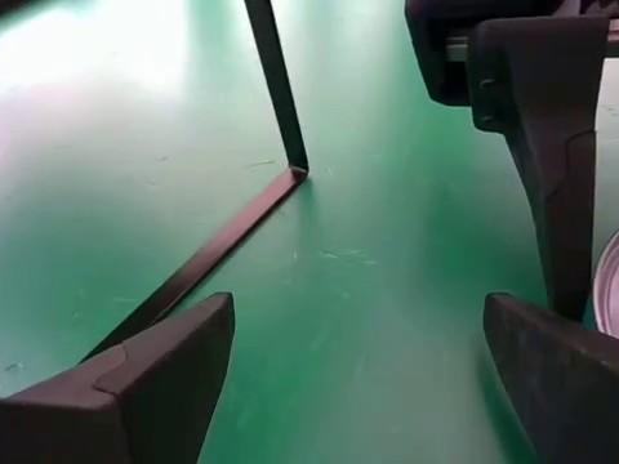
The scene depth at the spot at pixel 342,277 is 14.1 cm.
Between the spot at pixel 578,395 and the spot at pixel 292,192, the lens is nearest to the spot at pixel 578,395.
The spot at pixel 324,186 appears at a camera distance of 17.6 cm.
Ranking the spot at pixel 617,423 and the spot at pixel 228,71 by depth, the farther comes out as the spot at pixel 228,71.
From the lens, the spot at pixel 317,312 is about 13.3 cm away.
The straight-line distance between the spot at pixel 578,395 and the spot at pixel 228,71 is 26.0 cm.
Taking depth into account, the spot at pixel 317,312 and the spot at pixel 617,423 are 8.4 cm apart.
